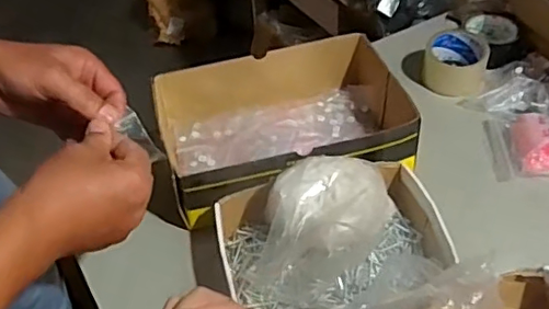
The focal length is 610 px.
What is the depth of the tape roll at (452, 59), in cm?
90.6
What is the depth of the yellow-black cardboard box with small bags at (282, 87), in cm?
79.8
